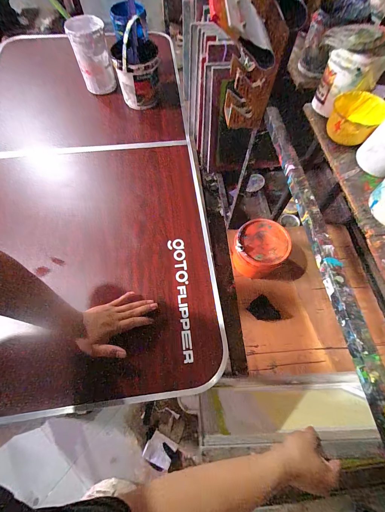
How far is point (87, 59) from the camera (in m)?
0.644
